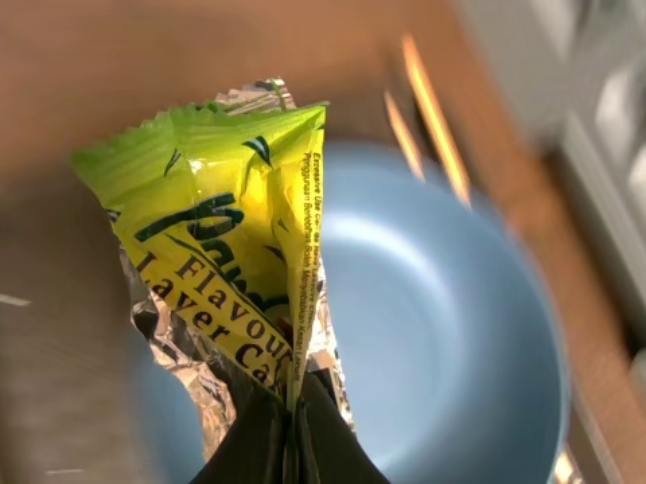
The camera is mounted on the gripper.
1. What depth does the camera see the surface at (119, 117) at? Use a full sentence.
From the lens, the surface at (119, 117) is about 24.8 cm away.
2. Estimate the distance between the camera and the surface at (622, 116). Use a full sentence.
Looking through the camera, the surface at (622, 116) is about 25.6 cm away.
3. What's the range from the camera to the surface at (431, 377)? Use a full sentence.
From the lens, the surface at (431, 377) is about 25.6 cm away.
4. I'm wondering how far the surface at (73, 226) is from the surface at (176, 451). Use a full sentence.
The distance from the surface at (176, 451) to the surface at (73, 226) is 12.9 cm.
5. Estimate depth: the surface at (73, 226). Use a full sentence.
Relative to the camera, the surface at (73, 226) sits at a depth of 22.5 cm.
6. As seen in the photo, which lies farther from the camera: the surface at (176, 451) or the surface at (417, 358)? Use a full sentence.
Between the surface at (176, 451) and the surface at (417, 358), the one lying at greater depth is the surface at (417, 358).
7. Next, the distance between the surface at (417, 358) and the surface at (119, 117). Use a full sentence.
The distance of the surface at (417, 358) from the surface at (119, 117) is about 22.4 cm.
8. How far into the scene is the surface at (158, 90), counting from the camera? Use a full sentence.
The estimated depth of the surface at (158, 90) from the camera is 25.8 cm.
